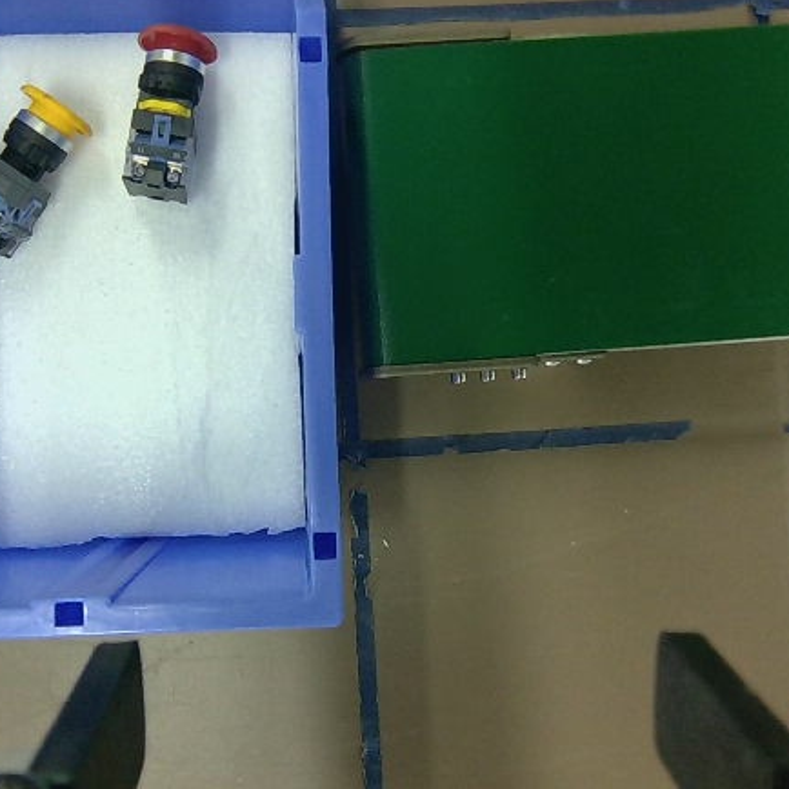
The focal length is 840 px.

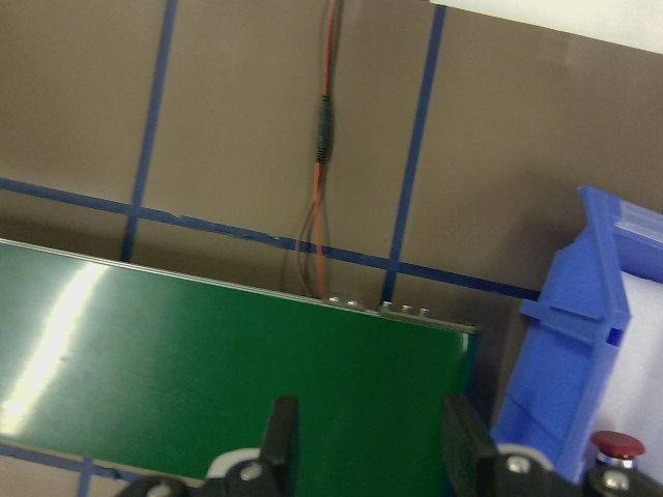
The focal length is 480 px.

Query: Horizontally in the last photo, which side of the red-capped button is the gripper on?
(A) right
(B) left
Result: (B)
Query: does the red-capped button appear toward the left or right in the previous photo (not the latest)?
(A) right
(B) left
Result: (B)
